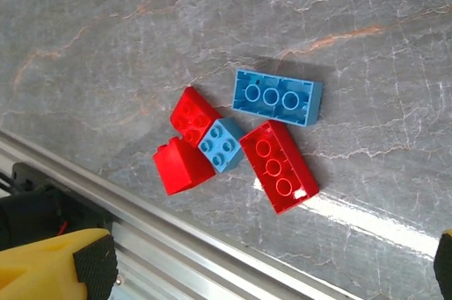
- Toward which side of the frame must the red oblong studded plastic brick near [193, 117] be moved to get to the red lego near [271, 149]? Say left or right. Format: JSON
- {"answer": "right"}
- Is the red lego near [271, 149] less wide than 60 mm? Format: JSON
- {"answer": true}
